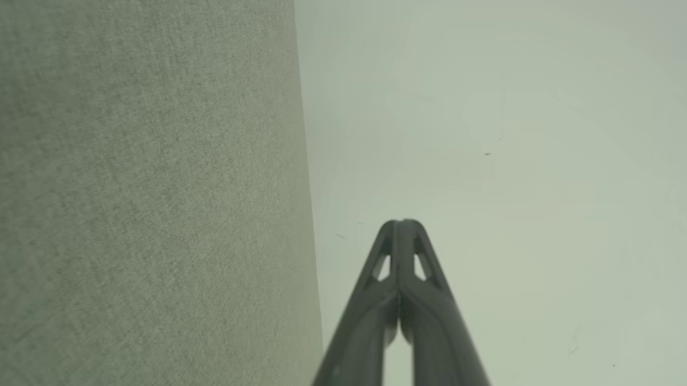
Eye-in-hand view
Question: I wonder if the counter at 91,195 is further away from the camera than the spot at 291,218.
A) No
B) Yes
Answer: A

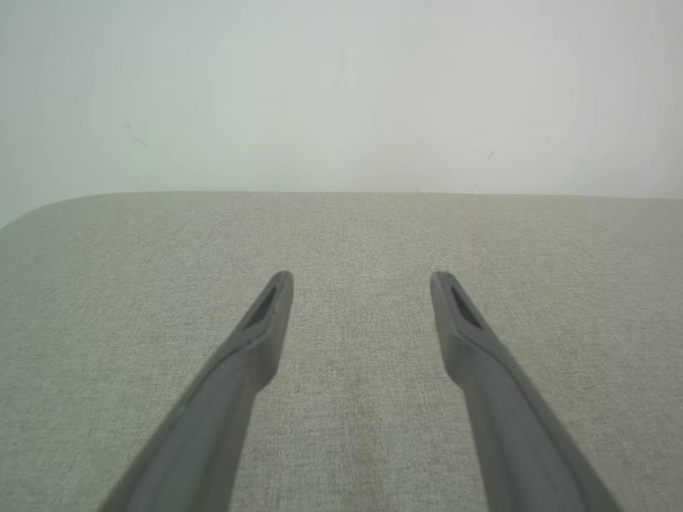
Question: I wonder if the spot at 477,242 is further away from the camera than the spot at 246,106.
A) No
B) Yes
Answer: A

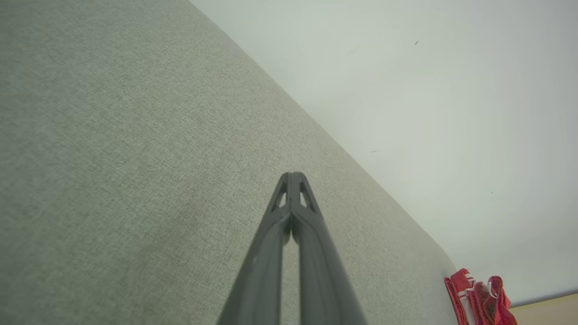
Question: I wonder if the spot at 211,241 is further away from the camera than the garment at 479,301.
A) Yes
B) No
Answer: B

